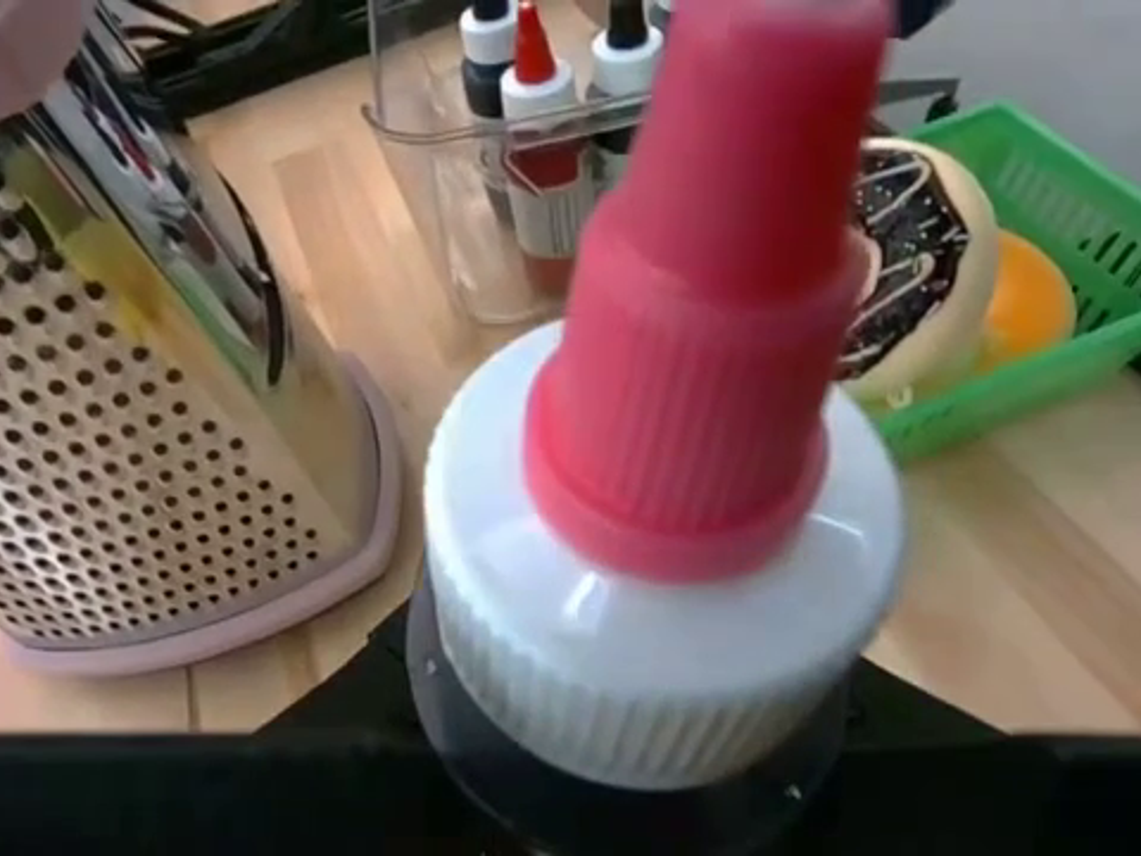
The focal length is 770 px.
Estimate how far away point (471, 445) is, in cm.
6.1
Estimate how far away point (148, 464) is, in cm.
20.4
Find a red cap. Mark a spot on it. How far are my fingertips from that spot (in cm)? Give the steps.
Where the fingertips would meet: at (577, 569), depth ≈ 11.0 cm
Red cap: at (676, 441), depth ≈ 4.8 cm
Ahead = object depth − fingertip depth = 4.8 − 11.0 = -6.2 cm
Right of the fingertips ≈ 0.0 cm
Down from the fingertips ≈ -1.9 cm
Distance = √(ahead² + right² + down²) = √((-6.2)² + 0.0² + (-1.9)²) = 6.5 cm
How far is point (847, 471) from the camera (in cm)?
6.1
